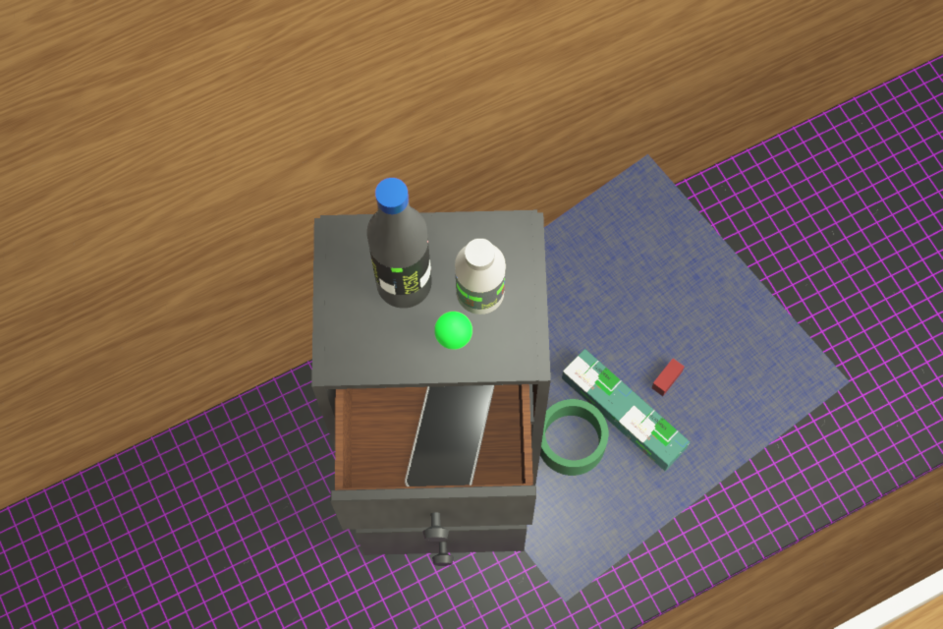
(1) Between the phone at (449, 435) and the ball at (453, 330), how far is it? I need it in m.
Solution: My estimate is 0.20 m.
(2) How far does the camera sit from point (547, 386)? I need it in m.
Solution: Point (547, 386) sits about 1.58 m away.
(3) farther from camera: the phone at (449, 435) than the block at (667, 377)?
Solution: no
